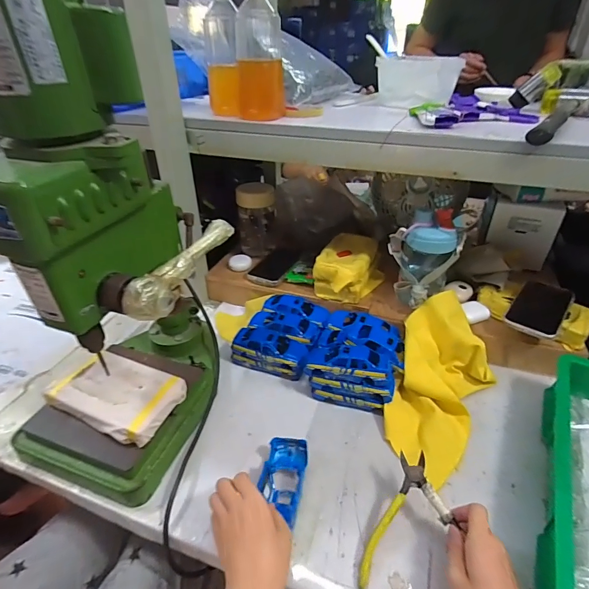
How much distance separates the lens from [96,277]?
425mm

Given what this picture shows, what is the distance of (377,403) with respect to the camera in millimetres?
557

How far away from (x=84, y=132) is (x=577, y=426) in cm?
70.3

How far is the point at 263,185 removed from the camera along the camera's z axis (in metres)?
0.79

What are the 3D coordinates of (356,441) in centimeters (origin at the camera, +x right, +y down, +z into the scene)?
(9.0, 21.3, 53.4)

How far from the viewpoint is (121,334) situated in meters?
0.74

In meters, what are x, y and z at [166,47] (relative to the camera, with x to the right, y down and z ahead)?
(-0.191, -0.369, 0.551)

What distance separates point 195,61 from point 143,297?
2.008 ft

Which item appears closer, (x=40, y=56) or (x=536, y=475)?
(x=40, y=56)

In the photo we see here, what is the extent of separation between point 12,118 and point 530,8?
4.720 feet

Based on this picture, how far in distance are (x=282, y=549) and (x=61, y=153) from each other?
0.43m

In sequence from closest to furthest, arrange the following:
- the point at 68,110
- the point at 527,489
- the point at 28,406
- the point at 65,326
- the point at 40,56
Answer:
the point at 40,56, the point at 68,110, the point at 65,326, the point at 527,489, the point at 28,406

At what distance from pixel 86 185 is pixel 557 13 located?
1.53 m

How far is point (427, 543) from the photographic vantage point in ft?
1.40

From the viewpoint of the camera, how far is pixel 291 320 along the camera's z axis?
662 mm

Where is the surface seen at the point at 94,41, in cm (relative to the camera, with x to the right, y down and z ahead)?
(-17.7, -22.4, 32.6)

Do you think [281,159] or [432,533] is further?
[281,159]

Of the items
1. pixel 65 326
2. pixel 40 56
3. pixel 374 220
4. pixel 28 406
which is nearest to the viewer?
pixel 40 56

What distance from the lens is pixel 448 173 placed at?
1.724 ft

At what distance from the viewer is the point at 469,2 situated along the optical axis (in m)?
1.19

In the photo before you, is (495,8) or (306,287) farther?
(495,8)

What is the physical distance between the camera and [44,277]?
377 millimetres

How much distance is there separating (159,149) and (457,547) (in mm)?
690
